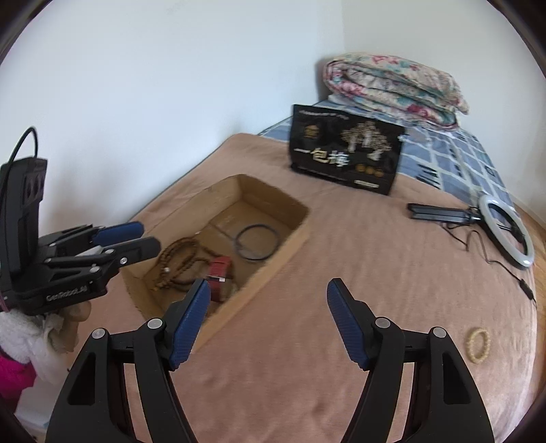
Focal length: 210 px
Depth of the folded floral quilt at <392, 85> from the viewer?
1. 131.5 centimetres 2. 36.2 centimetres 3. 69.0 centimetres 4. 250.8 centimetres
3. 69.0 centimetres
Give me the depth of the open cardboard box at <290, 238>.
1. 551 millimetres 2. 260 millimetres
2. 260 millimetres
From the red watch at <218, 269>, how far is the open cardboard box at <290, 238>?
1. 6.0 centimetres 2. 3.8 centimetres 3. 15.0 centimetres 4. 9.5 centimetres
4. 9.5 centimetres
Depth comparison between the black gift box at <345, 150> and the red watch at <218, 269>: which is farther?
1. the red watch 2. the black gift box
2. the black gift box
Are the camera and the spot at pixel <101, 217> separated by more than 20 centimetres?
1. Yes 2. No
1. Yes
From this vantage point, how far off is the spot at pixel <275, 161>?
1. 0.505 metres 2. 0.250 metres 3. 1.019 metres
1. 0.505 metres
